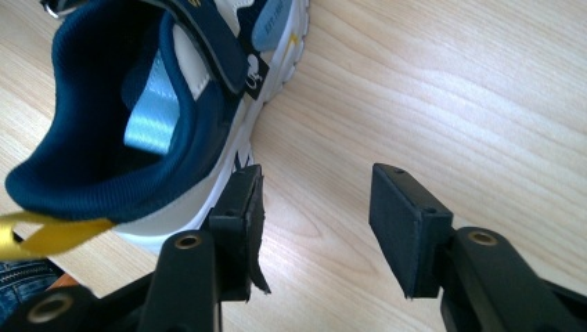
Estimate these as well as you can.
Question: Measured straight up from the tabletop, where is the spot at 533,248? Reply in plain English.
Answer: It's 0.0 inches up.

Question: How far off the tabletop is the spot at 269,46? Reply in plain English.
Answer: It's 1.5 inches up.

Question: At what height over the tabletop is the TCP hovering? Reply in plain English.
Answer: I'd estimate 3.1 inches.

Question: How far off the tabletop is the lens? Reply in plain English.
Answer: It's 7.5 inches up.

